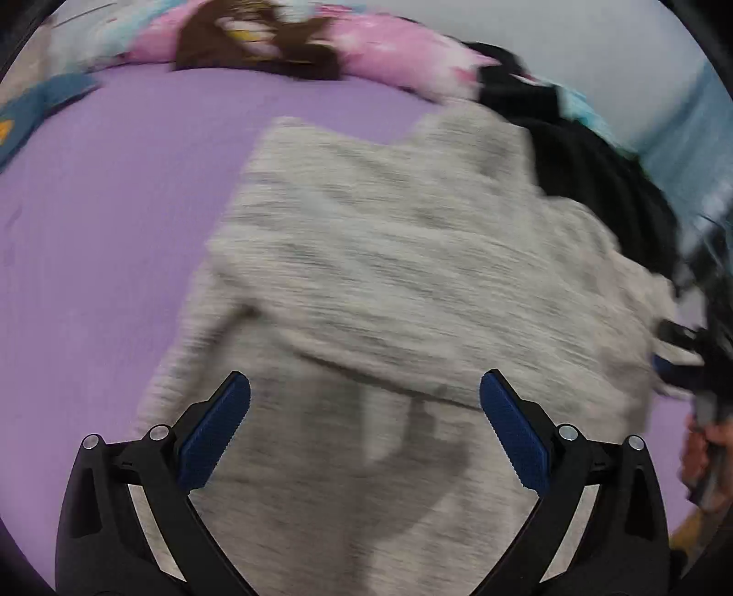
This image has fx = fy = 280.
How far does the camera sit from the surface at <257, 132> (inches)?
Close to 11.9 in.
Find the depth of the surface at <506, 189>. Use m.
About 0.299 m.
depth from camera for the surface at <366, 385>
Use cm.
17.9 cm or so.
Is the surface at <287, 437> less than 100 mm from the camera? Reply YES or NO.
NO
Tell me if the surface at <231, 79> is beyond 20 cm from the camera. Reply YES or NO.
YES
